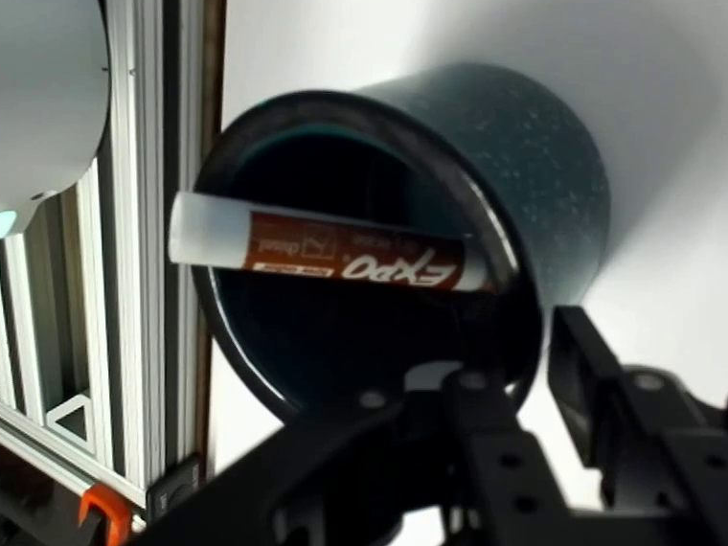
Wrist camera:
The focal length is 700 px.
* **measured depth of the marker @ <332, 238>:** 7 inches
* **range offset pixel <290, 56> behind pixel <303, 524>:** 7 inches
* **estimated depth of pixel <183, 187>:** 12 inches
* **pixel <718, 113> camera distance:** 8 inches
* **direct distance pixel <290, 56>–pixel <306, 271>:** 4 inches
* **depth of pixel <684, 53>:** 8 inches
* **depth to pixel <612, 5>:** 8 inches
